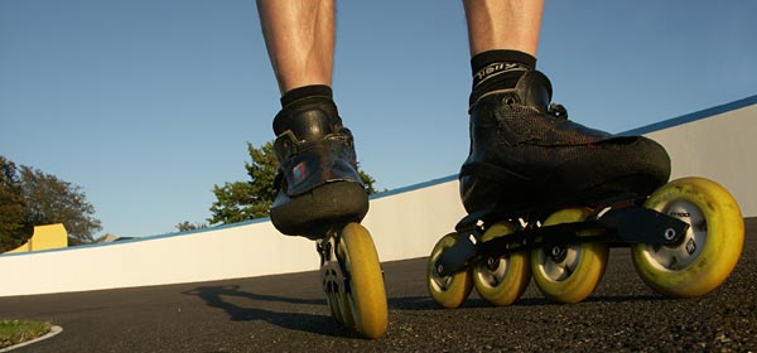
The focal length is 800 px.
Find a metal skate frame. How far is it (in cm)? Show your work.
Location: (560, 236)
Opposite edges: (439, 256), (686, 223)
Size in the image = √((686 - 439)² + (256 - 223)²) = 249 px
Physical size ≈ 25.4 cm
Distance from the camera = focal length × physical size / size in the image = 800 × 25.4 / 249 = 81.6 cm
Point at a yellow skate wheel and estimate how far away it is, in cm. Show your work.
Location: (698, 241)
Opposite edges: (670, 295), (715, 183)
Size in the image = √((715 - 670)² + (295 - 183)²) = 121 px
Physical size ≈ 11.1 cm
Distance from the camera = focal length × physical size / size in the image = 800 × 11.1 / 121 = 73.4 cm
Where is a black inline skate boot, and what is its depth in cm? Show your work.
Location: (548, 156)
Opposite edges: (472, 146), (669, 169)
Size in the image = √((669 - 472)² + (169 - 146)²) = 198 px
Physical size ≈ 21.6 cm
Distance from the camera = focal length × physical size / size in the image = 800 × 21.6 / 198 = 87.3 cm
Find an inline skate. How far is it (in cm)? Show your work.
Location: (575, 209)
Opposite edges: (462, 192), (742, 232)
Size in the image = √((742 - 462)² + (232 - 192)²) = 283 px
Physical size ≈ 29.9 cm
Distance from the camera = focal length × physical size / size in the image = 800 × 29.9 / 283 = 84.5 cm
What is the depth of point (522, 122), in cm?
88.2
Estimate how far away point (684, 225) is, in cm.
72.8
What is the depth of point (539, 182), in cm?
87.1
